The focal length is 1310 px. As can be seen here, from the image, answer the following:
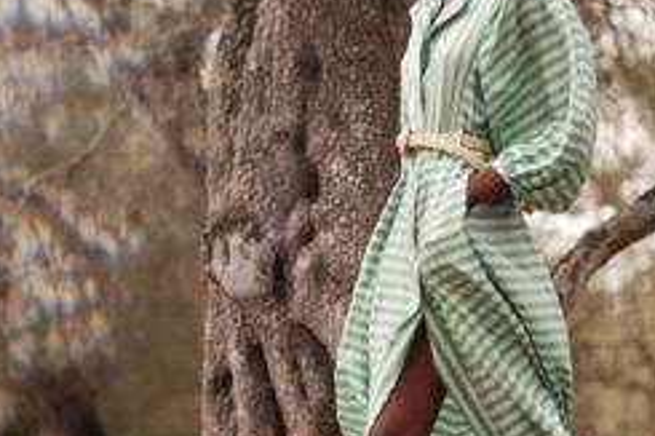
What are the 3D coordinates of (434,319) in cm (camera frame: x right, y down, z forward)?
(26, 24, 313)

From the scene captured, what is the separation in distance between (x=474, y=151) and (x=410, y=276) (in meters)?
0.35

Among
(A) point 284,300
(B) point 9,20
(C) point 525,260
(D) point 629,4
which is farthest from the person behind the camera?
(B) point 9,20

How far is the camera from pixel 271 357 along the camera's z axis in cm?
479

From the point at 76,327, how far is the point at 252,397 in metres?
6.66

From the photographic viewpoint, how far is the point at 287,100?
4989 mm

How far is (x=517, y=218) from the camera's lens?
3252 mm

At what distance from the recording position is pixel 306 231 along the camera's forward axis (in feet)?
15.9

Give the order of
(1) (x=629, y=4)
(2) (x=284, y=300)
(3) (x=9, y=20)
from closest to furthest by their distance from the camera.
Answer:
(2) (x=284, y=300)
(1) (x=629, y=4)
(3) (x=9, y=20)

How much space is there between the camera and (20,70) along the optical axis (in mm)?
9869

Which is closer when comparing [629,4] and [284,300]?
[284,300]

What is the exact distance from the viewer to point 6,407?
13.7 m

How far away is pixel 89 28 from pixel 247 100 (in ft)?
12.1

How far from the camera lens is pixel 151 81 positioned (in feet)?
25.9

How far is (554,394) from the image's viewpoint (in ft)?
10.7

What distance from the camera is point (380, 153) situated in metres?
4.86

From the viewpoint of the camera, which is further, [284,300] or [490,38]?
[284,300]

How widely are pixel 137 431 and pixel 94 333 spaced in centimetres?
785

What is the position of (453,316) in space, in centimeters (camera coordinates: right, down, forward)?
(30, 24, 311)

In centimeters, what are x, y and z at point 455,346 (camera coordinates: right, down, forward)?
(31, 31, 311)

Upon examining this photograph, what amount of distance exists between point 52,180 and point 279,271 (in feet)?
15.6

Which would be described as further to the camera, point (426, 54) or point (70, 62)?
point (70, 62)

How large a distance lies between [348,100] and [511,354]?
1960mm
